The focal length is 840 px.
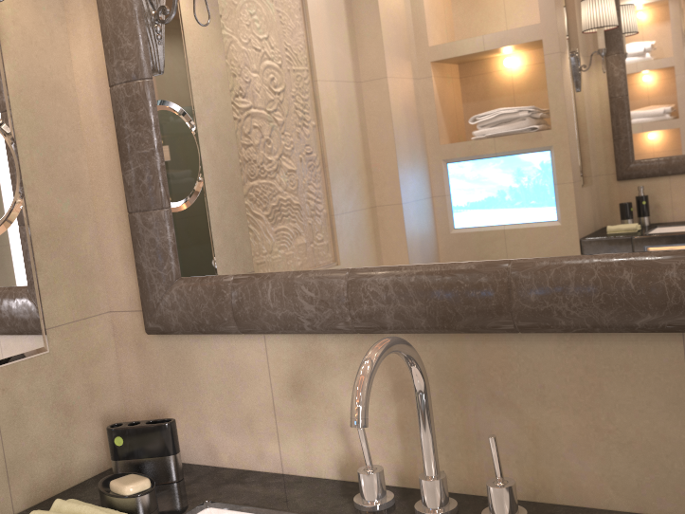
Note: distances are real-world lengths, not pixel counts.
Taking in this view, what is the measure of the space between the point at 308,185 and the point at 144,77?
36cm

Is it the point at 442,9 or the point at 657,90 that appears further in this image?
the point at 442,9

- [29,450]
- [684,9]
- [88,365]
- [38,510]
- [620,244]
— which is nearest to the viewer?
[684,9]

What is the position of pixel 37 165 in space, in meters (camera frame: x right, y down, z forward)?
(-0.53, -0.16, 1.44)

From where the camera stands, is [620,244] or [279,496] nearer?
[620,244]

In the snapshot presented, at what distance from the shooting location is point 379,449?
130cm

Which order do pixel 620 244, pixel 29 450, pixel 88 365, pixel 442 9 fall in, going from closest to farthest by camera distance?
pixel 620 244
pixel 442 9
pixel 29 450
pixel 88 365

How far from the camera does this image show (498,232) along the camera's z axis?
1.13m

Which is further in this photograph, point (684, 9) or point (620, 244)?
point (620, 244)

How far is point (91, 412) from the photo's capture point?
4.97 ft

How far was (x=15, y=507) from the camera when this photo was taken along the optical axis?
1365mm

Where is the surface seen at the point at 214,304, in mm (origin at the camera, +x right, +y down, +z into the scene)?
(-211, 79, 1378)

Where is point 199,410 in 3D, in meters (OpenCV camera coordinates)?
(-0.25, 0.27, 1.49)

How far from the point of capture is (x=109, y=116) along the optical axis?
1490 mm

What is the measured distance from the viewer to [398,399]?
1.27 meters

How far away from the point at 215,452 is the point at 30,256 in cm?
47

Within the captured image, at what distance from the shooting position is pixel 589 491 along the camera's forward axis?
1144 millimetres

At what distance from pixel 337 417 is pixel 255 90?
1.74ft

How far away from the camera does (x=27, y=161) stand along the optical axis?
142cm

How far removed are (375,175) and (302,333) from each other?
28 cm

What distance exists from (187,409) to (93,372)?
0.19 meters

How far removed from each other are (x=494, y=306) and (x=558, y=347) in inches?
4.0

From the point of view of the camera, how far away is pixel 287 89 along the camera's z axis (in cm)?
127
